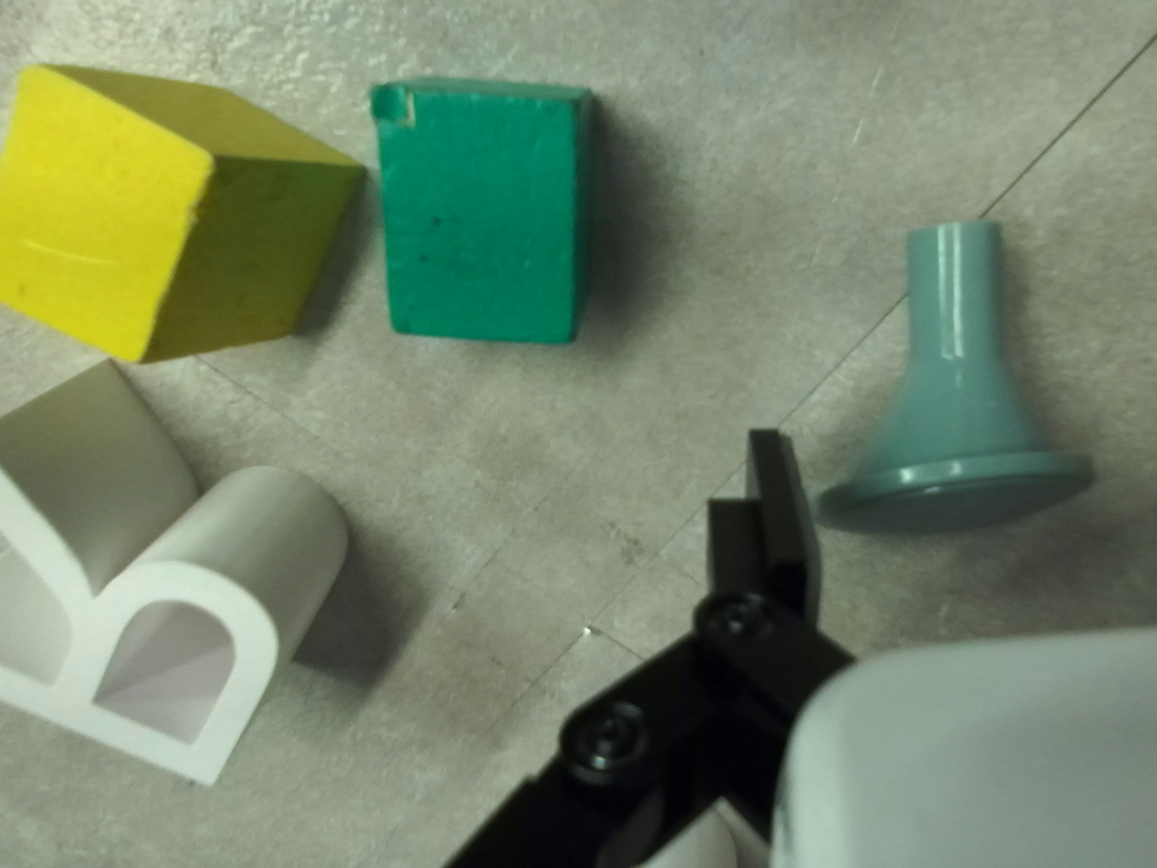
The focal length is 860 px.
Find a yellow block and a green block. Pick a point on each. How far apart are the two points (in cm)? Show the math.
Yellow block: pixel (165, 209), depth ≈ 13.5 cm
Green block: pixel (486, 218), depth ≈ 14.0 cm
Gap across the image ≈ 4.9 cm
Depth gap = 14.0 − 13.5 = 0.5 cm
Straight-line distance = √(gap across the image² + depth gap²) = √(4.9² + 0.5²) = 4.9 cm
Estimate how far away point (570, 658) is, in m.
0.215
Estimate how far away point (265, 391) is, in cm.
18.6
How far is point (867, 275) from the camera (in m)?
0.177
